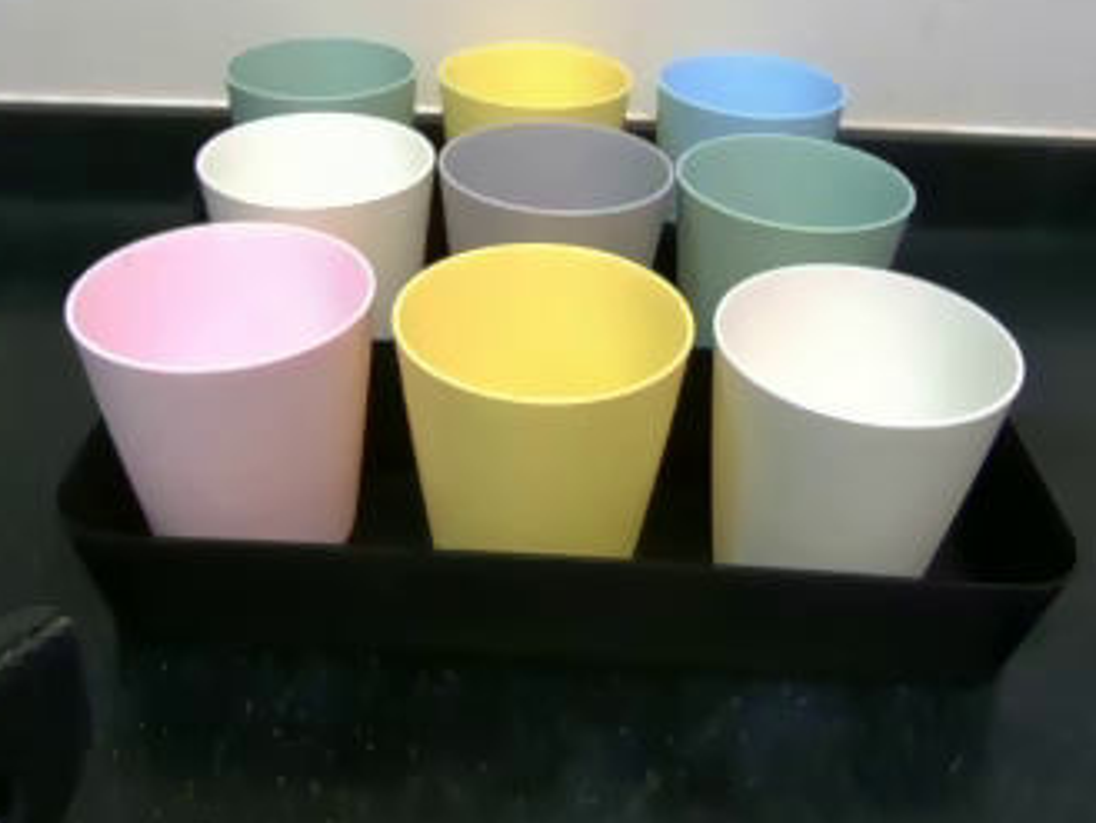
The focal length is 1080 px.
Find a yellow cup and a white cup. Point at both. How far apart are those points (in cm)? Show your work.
Yellow cup: pixel (541, 328), depth ≈ 30.4 cm
White cup: pixel (867, 361), depth ≈ 29.8 cm
Offset across the image ≈ 9.1 cm
Depth offset = 30.4 − 29.8 = 0.6 cm
Total distance = √(offset across the image² + depth offset²) = √(9.1² + 0.6²) = 9.1 cm
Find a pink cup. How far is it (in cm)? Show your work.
Pixel: (214, 314)
Edge pixels: (211, 533), (224, 224)
Apparent span = √((224 − 211)² + (533 − 224)²) = 309 px
True span ≈ 8.5 cm
Depth = focal length × true span / apparent span = 1080 × 8.5 / 309 = 29.7 cm
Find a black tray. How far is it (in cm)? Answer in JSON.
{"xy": [384, 594], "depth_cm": 27.5}
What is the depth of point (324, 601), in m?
0.277
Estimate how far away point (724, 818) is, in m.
0.253
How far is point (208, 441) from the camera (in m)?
0.259
